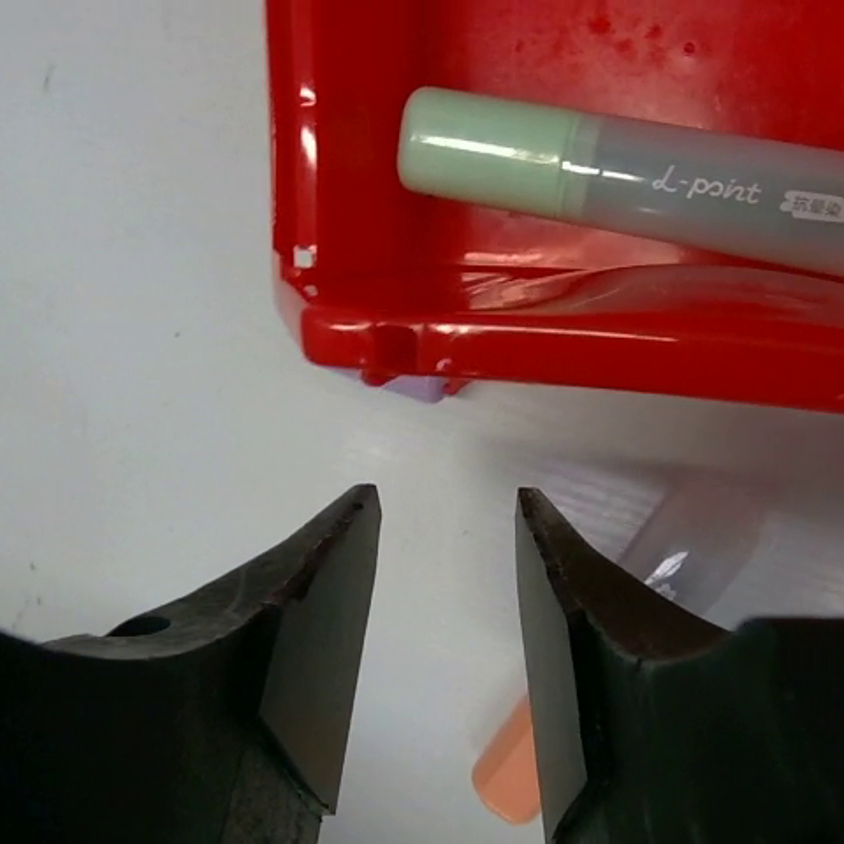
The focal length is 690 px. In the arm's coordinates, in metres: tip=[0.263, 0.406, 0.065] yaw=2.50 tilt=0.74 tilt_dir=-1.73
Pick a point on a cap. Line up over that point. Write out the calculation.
Cap: pixel (487, 150)
Going straight down, the gripper lands at: (514, 452)
Gap right in the picture ≈ 0.001 m
Gap up in the picture ≈ 0.076 m
Picture right, in the arm's axes = (cos(yaw), sin(yaw)) = (cos(2.50), sin(2.50)) = (-0.801, 0.598)
Picture up, in the arm's axes = (-sin(yaw), cos(yaw)) = (-0.598, -0.801)
Move = gap right · picture right + gap up · picture up = 0.001 · (-0.801, 0.598) + 0.076 · (-0.598, -0.801) = (-0.046, -0.060) m
Target = tip + move = (0.263, 0.406) + (-0.046, -0.060) = (0.217, 0.346) m
Distance to move = √((-0.046)² + (-0.060)²) = 0.076 m
Lined up already (within 0.02 m)? 0.076 ≥ 0.02, so no
